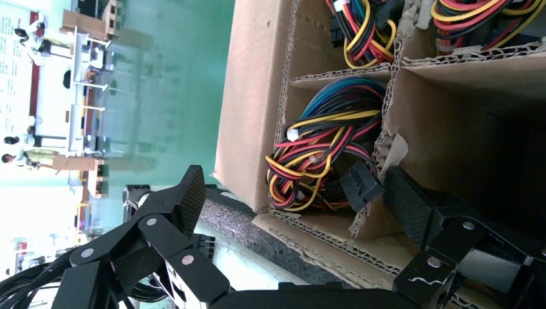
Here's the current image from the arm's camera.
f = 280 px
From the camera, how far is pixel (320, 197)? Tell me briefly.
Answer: About 19.8cm.
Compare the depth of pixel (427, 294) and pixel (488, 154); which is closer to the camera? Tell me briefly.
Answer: Pixel (427, 294).
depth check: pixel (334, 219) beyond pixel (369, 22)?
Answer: yes
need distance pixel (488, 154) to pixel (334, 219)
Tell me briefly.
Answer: Looks like 14.3cm.
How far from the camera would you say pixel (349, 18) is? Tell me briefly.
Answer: Somewhere near 13.7cm.
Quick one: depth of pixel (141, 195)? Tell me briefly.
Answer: Depth: 38.3cm.
